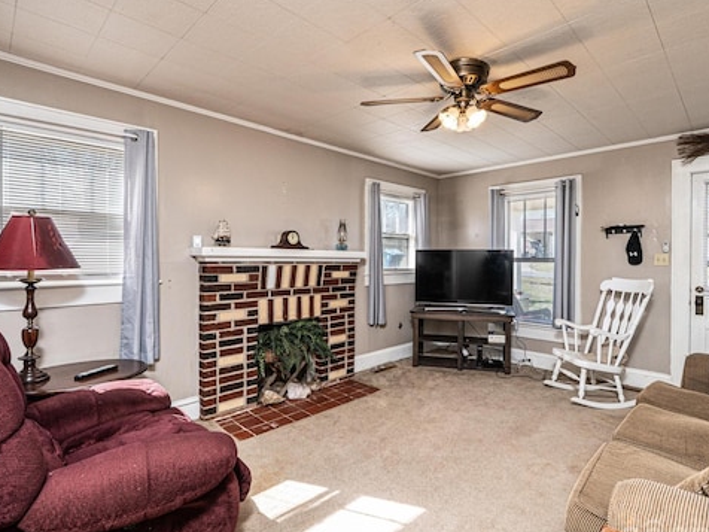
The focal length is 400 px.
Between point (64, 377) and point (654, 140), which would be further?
point (654, 140)

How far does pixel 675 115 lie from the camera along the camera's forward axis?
3057mm

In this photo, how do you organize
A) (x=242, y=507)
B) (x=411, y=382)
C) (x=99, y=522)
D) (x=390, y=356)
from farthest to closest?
(x=390, y=356), (x=411, y=382), (x=242, y=507), (x=99, y=522)

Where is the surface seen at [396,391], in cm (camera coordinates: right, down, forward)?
(42, 119, 382)

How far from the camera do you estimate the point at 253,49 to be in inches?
91.8

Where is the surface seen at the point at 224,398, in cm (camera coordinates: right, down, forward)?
(-104, 108, 339)

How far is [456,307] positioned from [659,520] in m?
3.81

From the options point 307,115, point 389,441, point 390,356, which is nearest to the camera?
point 389,441

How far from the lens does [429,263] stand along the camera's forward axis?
4822 millimetres

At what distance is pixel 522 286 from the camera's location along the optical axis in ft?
15.7

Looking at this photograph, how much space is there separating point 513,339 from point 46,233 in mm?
4457

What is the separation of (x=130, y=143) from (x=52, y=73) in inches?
21.8

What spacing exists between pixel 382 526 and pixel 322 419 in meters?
1.34

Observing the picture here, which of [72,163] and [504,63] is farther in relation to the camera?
[72,163]

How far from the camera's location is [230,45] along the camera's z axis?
2298 mm

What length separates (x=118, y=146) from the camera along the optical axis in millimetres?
2989

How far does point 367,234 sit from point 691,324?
3.31m

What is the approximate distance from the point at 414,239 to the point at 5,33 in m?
4.08

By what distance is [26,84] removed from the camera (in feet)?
8.57

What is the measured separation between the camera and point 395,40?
2.14 metres

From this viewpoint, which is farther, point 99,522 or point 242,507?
point 242,507

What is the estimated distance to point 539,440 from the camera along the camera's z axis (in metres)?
2.72

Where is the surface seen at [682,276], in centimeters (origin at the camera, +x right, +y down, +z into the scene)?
(309, 10, 354)
